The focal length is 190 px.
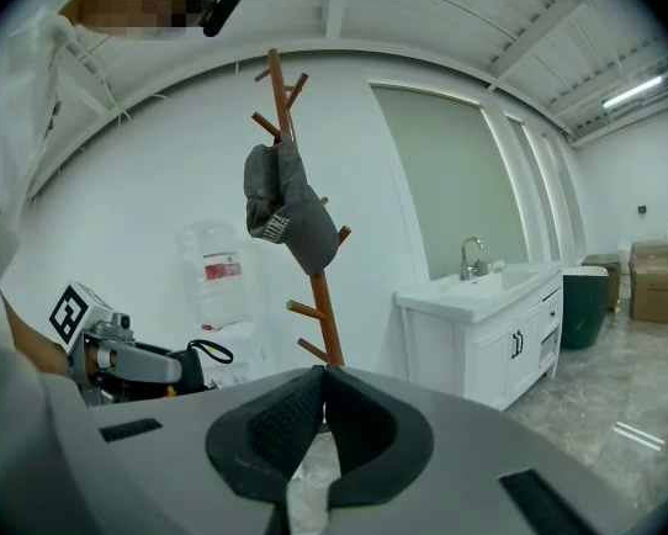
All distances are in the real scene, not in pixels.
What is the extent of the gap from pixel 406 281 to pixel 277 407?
1.095m

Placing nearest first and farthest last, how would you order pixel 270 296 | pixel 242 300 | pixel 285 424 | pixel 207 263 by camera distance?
pixel 285 424
pixel 207 263
pixel 242 300
pixel 270 296

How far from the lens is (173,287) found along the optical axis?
86.6cm

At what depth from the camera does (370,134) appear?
3.529 feet

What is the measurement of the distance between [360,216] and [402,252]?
32.0 cm

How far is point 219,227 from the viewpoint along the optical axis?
736 mm

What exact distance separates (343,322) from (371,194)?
2.465 ft

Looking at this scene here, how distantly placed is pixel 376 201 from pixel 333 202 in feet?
0.838

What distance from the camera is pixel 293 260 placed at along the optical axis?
3.172ft

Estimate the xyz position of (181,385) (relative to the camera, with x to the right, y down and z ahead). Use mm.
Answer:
(-170, 132, 149)

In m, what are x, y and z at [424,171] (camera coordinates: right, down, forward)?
(0.642, -0.674, 1.173)

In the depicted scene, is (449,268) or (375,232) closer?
(375,232)

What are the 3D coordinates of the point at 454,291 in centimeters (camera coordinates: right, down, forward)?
(63.2, 12.2, 88.5)

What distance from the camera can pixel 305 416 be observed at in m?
0.072

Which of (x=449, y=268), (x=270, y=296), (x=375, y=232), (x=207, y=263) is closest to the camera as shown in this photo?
(x=207, y=263)

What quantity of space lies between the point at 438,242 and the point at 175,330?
1.743 metres

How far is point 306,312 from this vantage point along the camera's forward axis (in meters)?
0.322

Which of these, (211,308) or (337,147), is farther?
(337,147)

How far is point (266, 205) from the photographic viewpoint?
31.4 cm

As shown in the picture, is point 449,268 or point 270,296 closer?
point 270,296

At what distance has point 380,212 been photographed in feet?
3.437

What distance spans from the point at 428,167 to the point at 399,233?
2.013 feet

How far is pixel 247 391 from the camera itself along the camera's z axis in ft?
0.225
